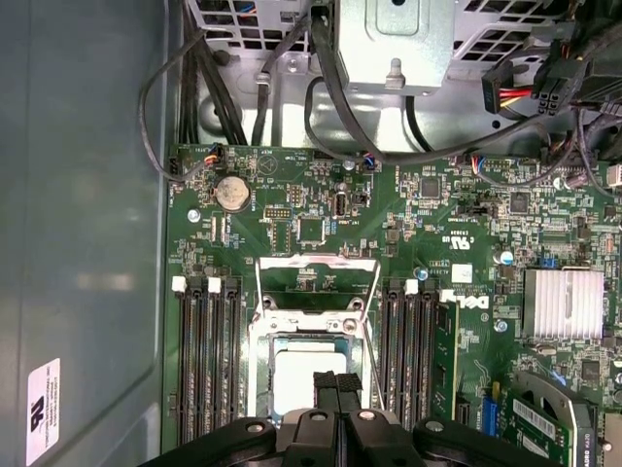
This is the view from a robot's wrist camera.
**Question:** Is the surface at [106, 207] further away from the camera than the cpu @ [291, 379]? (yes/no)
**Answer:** No

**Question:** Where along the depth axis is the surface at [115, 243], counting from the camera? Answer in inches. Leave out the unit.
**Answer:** 6.9

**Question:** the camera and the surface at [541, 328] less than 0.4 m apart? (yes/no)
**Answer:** Yes

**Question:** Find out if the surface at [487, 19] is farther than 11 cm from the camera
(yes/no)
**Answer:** Yes

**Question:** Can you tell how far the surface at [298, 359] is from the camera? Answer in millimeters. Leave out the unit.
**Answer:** 230

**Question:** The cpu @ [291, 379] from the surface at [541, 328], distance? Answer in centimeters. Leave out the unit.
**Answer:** 15.7

